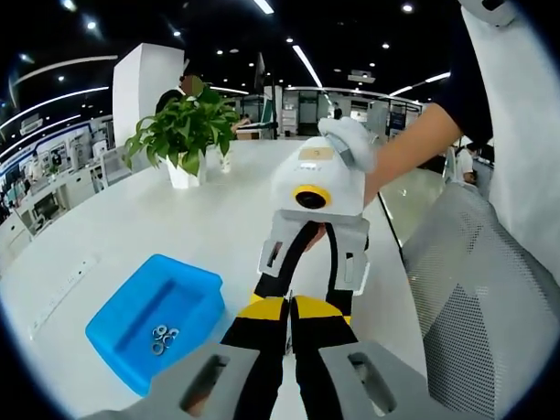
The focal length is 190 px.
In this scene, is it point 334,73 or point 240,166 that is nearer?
point 240,166

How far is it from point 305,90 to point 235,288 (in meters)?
5.979

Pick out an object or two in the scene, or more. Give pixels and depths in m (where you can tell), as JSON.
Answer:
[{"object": "grey mesh chair", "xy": [476, 302]}, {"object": "potted plant", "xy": [182, 128], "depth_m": 0.425}]

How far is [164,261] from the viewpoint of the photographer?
22.6 cm

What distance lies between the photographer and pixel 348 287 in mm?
143

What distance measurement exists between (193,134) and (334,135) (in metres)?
0.466

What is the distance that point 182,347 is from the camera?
13.2cm

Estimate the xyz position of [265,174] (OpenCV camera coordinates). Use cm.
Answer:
(-5.4, -13.4, 71.7)

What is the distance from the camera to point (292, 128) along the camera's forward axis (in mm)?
5455

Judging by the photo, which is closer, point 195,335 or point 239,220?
point 195,335

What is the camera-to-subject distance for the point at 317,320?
0.078 meters

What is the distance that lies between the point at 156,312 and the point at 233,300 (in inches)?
4.44

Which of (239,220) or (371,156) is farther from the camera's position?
(239,220)

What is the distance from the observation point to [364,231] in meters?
0.157

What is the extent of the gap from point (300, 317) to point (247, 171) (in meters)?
0.715

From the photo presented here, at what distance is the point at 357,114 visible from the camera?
5.036m

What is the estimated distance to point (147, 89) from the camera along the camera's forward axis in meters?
2.042

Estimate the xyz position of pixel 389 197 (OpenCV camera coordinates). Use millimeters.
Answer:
(1712, -203, 2688)
